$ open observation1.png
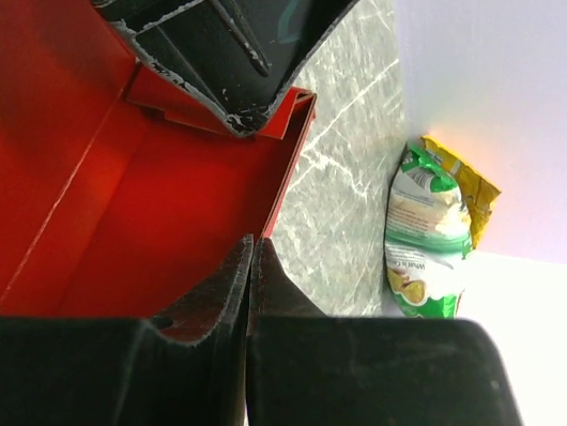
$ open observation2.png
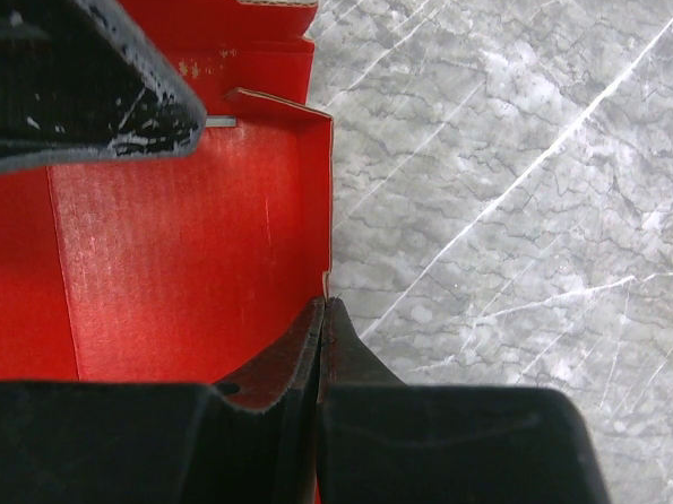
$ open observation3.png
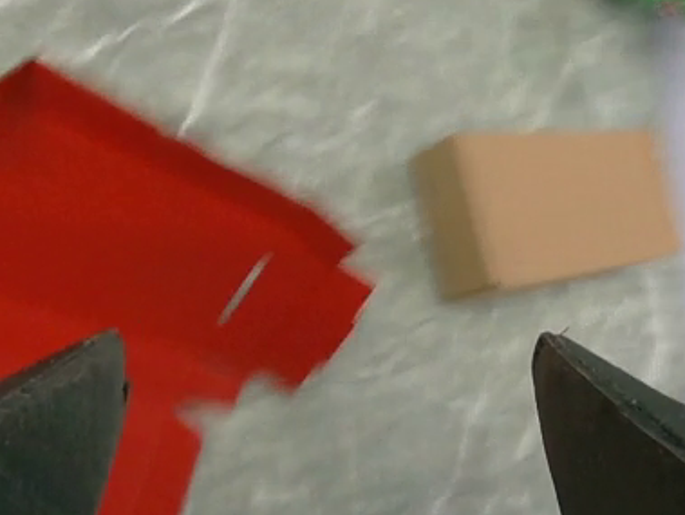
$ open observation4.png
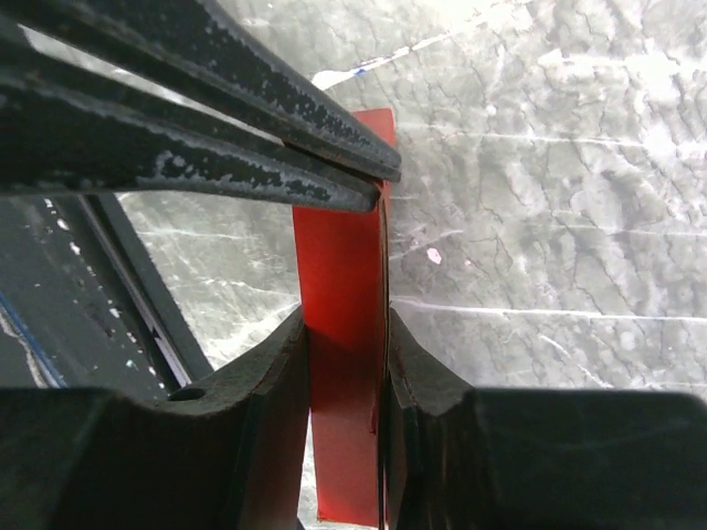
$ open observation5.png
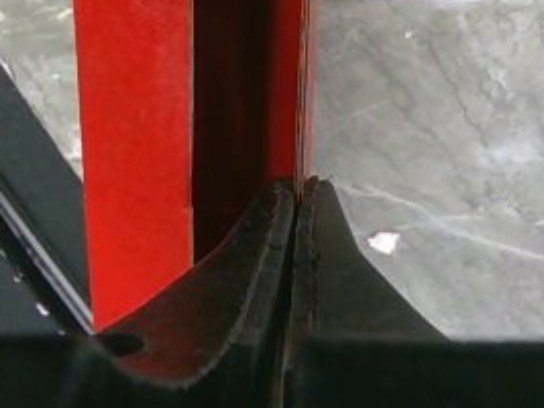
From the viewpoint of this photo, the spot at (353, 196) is 250 millimetres away.
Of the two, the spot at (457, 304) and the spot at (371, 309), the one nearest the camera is the spot at (371, 309).
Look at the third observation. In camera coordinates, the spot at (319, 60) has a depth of 436 millimetres.
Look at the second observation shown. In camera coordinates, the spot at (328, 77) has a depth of 155 millimetres.
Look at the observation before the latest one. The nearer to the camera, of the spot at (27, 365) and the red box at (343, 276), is the red box at (343, 276).
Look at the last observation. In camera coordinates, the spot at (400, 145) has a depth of 242 millimetres.
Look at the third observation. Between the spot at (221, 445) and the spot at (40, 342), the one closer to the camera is the spot at (40, 342).
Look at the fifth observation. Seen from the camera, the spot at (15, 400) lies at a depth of 34 millimetres.
